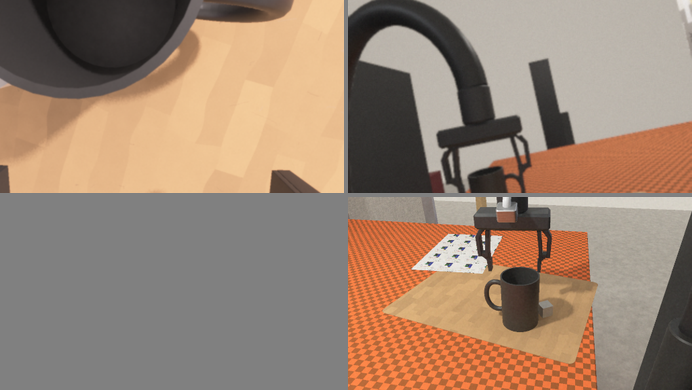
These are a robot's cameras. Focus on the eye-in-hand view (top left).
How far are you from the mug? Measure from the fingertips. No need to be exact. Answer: 0.10 m
